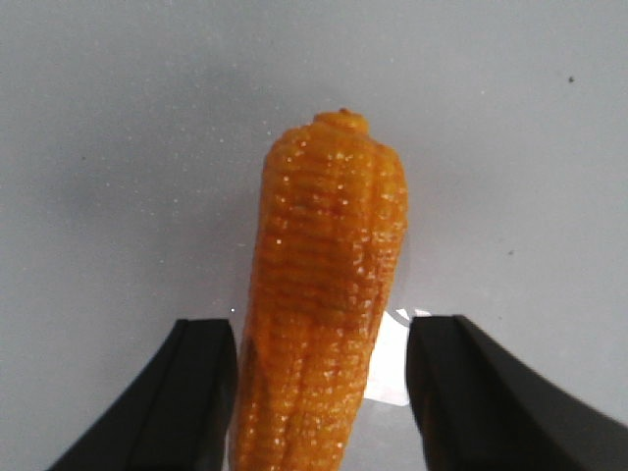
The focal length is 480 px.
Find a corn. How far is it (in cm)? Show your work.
Position in the image: (335, 193)
Endpoints: (251, 285), (386, 302)
Apparent size = sqrt((386 - 251)^2 + (302 - 285)^2) = 136 px
Real size ≈ 3.9 cm
Depth = focal length * real size / apparent size = 480 * 3.9 / 136 = 13.8 cm
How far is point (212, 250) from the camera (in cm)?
17.7
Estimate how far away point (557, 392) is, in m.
0.079
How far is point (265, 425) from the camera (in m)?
0.139
